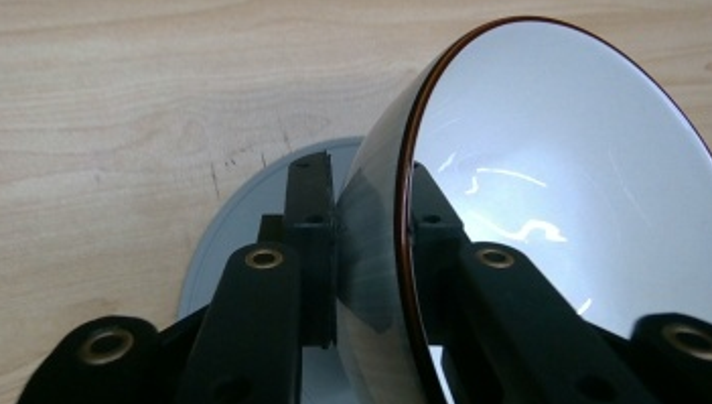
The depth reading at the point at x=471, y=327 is 0.071 metres.
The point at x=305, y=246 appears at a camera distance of 0.085 metres.
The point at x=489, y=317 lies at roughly 0.066 metres from the camera.
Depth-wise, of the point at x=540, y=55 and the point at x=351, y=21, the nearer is the point at x=540, y=55.
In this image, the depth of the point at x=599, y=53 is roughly 0.144 metres.
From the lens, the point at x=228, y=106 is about 0.182 metres away.
